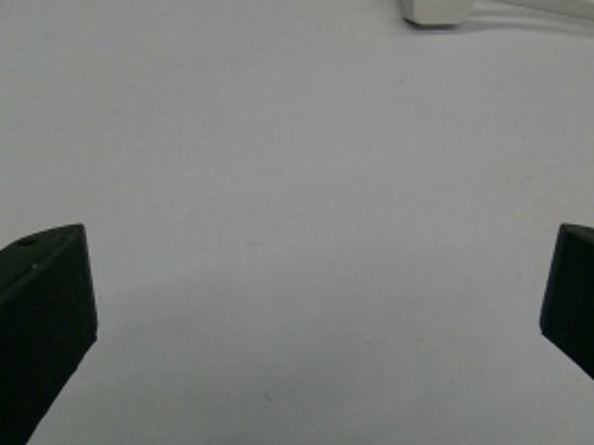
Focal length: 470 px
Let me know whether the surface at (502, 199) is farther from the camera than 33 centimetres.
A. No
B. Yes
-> A
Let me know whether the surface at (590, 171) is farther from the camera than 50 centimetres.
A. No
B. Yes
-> A
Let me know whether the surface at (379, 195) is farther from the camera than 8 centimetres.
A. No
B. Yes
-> B
